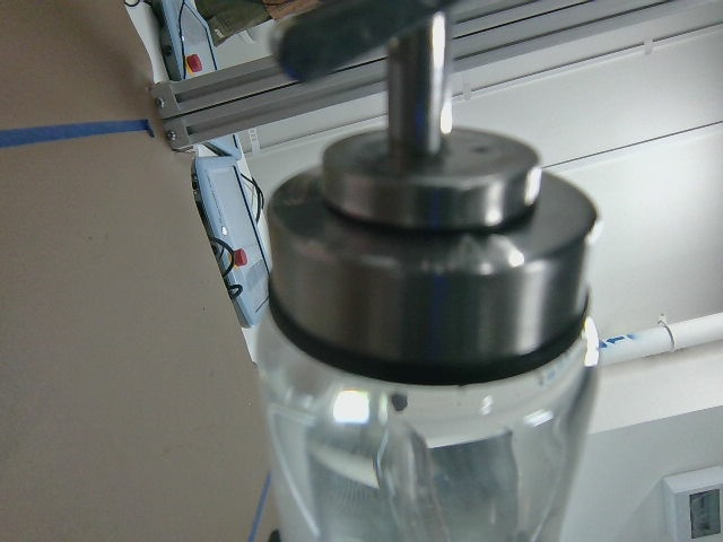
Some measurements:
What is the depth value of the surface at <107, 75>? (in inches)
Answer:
Roughly 17.7 inches from the viewpoint.
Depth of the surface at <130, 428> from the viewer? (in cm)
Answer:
Looks like 35.9 centimeters.
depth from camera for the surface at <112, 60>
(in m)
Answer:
Roughly 0.462 meters.
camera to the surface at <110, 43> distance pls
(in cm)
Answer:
46.6 centimeters, roughly.
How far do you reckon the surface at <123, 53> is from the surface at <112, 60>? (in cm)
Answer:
Estimated: 3.0 centimeters.
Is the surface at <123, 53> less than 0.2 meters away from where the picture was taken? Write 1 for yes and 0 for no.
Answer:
0
